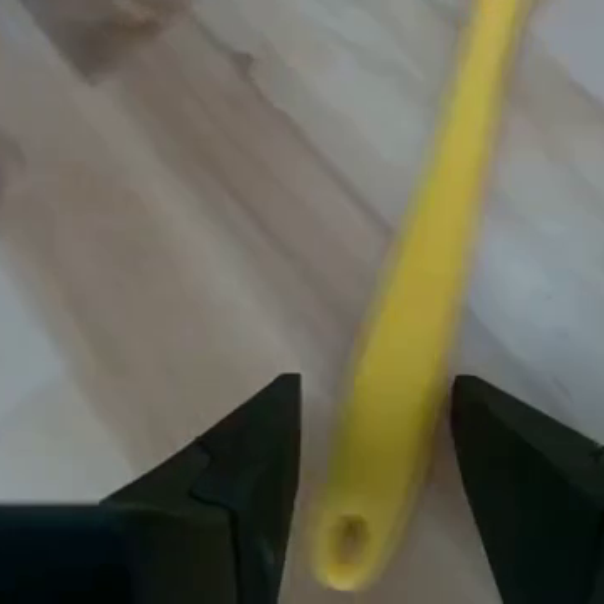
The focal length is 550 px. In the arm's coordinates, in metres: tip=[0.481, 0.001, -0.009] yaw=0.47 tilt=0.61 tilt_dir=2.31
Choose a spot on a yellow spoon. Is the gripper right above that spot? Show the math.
Yellow spoon: pixel (391, 408)
Where the gripper would land: (382, 397)
Gap right in the picture ~ 0.002 m
Gap up in the picture ~ -0.002 m
Picture right, in the arm's axes = (cos(yaw), sin(yaw)) = (cos(0.47), sin(0.47)) = (0.892, 0.453)
Picture up, in the arm's axes = (-sin(yaw), cos(yaw)) = (-0.453, 0.892)
Move = gap right * picture right + gap up * picture up = 0.002 * (0.892, 0.453) + (-0.002) * (-0.453, 0.892) = (0.003, -0.001) m
Target = tip + move = (0.481, 0.001) + (0.003, -0.001) = (0.484, 0.000) m
Length of the move = sqrt(0.003**2 + (-0.001)**2) = 0.003 m
Lined up (within 0.02 m)? 0.003 < 0.02, so yes
